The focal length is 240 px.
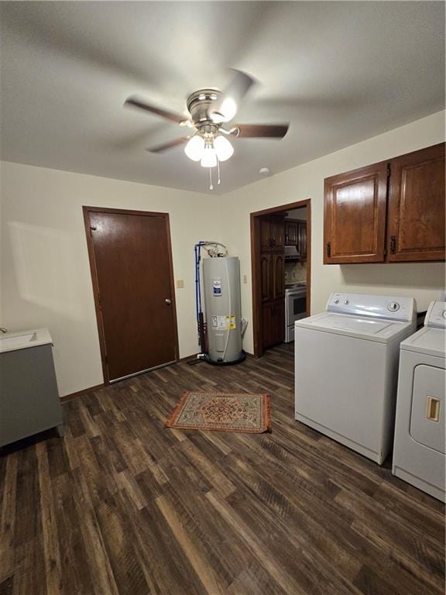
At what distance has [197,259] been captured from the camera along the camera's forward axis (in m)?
3.60

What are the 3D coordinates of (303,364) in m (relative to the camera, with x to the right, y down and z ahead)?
(0.68, 0.57, 2.07)

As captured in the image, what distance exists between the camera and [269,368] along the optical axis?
3.28 meters

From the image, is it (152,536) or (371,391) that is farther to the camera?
(371,391)

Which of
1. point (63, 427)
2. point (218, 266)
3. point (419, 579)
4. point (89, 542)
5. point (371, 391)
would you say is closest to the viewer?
point (419, 579)

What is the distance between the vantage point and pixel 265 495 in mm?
1531

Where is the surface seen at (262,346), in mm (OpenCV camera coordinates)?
(588, 740, 3680)

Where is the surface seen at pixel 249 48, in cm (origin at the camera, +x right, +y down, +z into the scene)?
(13, -117, 115)

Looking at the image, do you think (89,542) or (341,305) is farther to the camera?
(341,305)

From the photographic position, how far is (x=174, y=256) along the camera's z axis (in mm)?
3393

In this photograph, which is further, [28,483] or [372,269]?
[372,269]

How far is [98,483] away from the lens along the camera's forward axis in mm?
1658

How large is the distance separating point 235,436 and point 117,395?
4.92 ft

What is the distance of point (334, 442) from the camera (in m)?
1.94

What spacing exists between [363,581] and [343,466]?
647 mm

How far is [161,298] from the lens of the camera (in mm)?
3342

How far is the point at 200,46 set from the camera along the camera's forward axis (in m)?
1.12

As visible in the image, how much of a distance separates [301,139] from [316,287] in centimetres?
144

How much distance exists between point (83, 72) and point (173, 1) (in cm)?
61

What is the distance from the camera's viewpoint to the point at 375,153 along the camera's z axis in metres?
2.11

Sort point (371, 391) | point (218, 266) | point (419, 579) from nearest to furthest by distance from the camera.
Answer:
1. point (419, 579)
2. point (371, 391)
3. point (218, 266)

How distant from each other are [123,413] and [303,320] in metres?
1.97

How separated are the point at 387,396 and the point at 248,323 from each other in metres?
2.16
